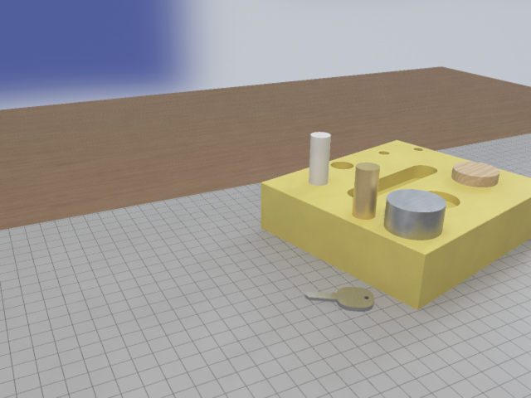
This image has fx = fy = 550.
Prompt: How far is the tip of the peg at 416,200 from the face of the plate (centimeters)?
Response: 2.2 cm

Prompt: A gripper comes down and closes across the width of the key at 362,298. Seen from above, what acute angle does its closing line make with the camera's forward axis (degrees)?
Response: 8°

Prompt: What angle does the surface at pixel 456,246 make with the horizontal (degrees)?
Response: 90°

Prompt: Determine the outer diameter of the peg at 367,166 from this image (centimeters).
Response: 1.8 cm

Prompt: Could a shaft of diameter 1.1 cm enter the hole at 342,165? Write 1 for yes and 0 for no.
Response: 1

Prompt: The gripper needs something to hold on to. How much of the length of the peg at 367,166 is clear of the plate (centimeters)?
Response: 4.1 cm

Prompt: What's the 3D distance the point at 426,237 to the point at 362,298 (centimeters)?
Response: 6.5 cm

